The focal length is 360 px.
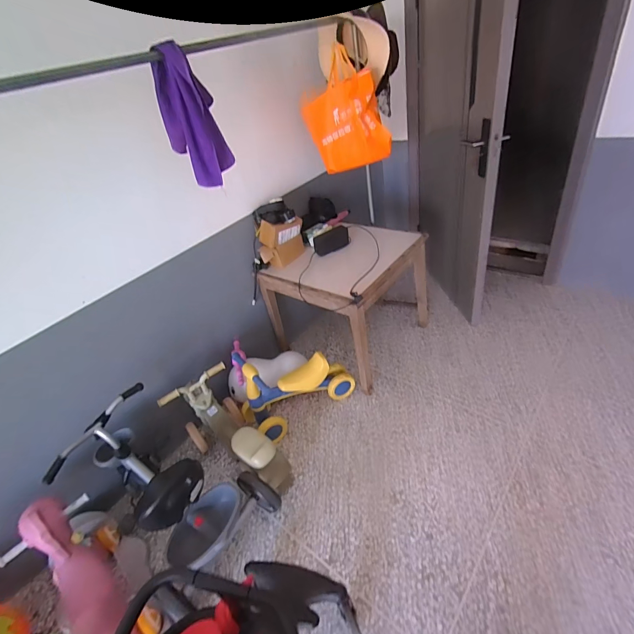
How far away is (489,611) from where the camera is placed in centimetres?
111.7

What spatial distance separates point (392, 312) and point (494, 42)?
1441 millimetres

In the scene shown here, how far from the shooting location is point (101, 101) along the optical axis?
4.253 feet

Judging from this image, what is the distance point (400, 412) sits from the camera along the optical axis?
1738mm

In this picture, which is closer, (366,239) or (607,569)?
(607,569)

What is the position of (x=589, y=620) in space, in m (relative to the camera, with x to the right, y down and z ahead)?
(0.797, 0.889, 1.052)

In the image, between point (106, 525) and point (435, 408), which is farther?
point (435, 408)

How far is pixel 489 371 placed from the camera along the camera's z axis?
1.835 m

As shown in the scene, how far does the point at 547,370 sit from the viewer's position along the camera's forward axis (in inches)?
69.78

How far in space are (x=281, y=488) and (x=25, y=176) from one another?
1470 millimetres

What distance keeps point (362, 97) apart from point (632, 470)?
1.781 metres

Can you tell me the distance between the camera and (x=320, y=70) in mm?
1761

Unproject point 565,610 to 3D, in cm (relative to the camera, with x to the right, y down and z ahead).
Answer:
(75.2, 88.9, 108.6)

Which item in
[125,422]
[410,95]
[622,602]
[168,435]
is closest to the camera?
[622,602]

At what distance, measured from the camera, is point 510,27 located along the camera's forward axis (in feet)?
4.283

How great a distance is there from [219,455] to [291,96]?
5.862 feet

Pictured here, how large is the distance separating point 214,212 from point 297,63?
0.820m

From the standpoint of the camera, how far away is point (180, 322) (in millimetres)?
1732

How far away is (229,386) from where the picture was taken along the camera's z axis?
6.033ft

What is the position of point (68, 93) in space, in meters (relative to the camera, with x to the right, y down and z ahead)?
(-0.832, -0.747, 1.202)

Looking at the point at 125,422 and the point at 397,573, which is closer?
the point at 397,573

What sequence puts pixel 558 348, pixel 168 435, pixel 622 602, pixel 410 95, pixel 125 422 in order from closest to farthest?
pixel 622 602
pixel 125 422
pixel 168 435
pixel 558 348
pixel 410 95

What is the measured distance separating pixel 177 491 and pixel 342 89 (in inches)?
64.80
